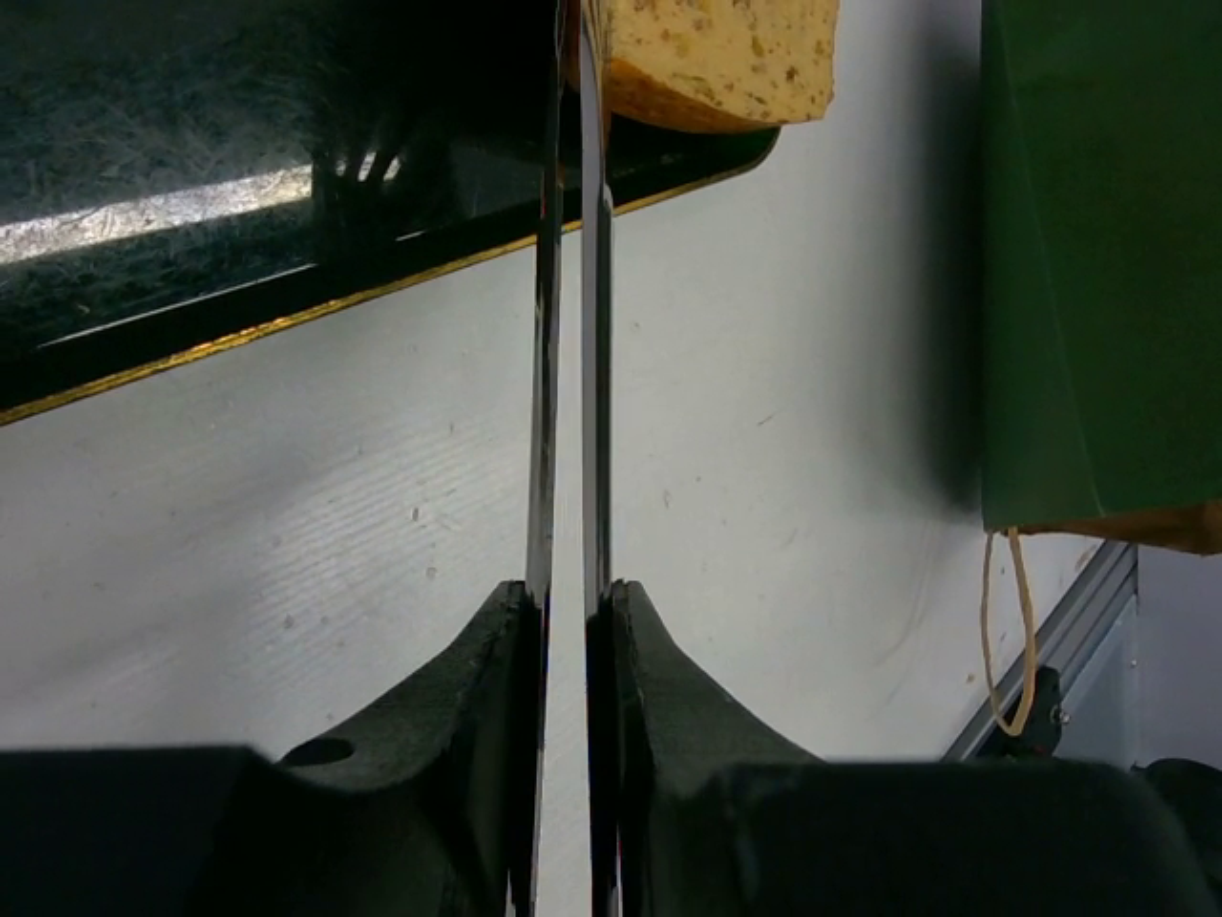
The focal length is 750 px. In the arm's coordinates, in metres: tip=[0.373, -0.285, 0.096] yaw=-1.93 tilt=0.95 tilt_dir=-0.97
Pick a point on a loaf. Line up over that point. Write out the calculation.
Loaf: pixel (690, 65)
Going straight down, the gripper lands at: (404, 521)
Offset right in the picture ≈ 0.061 m
Offset up in the picture ≈ 0.124 m
Picture right, in the arm's axes = (cos(yaw), sin(yaw)) = (cos(-1.93), sin(-1.93)) = (-0.352, -0.936)
Picture up, in the arm's axes = (-sin(yaw), cos(yaw)) = (0.936, -0.352)
Move = offset right * picture right + offset up * picture up = 0.061 * (-0.352, -0.936) + 0.124 * (0.936, -0.352) = (0.095, -0.101) m
Target = tip + move = (0.373, -0.285) + (0.095, -0.101) = (0.468, -0.386) m
Distance to move = sqrt(0.095^2 + (-0.101)^2) = 0.139 m
Already lined up (within 0.02 m)? 0.139 >= 0.02, so no
